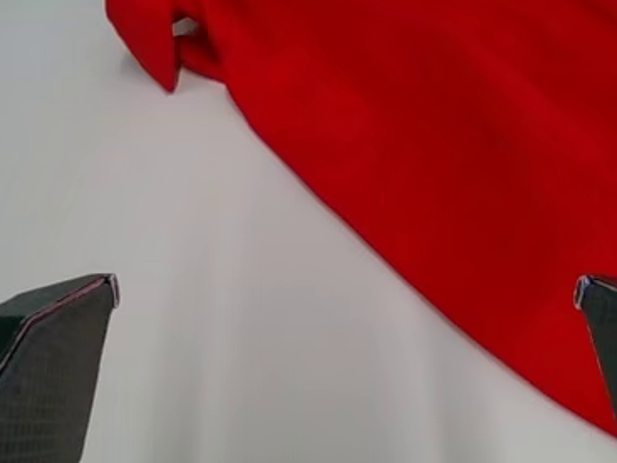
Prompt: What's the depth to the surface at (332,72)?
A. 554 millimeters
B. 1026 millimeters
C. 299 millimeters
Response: C.

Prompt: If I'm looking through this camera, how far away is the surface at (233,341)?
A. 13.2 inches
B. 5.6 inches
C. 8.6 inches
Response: C.

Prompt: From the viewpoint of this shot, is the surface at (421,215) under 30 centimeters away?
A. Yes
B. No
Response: A.

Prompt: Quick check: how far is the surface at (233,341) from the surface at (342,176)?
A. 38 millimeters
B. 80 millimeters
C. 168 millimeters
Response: B.

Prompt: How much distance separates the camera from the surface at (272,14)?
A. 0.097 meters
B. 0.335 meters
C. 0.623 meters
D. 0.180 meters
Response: B.

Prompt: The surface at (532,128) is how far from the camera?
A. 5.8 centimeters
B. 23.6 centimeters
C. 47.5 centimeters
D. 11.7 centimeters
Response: B.

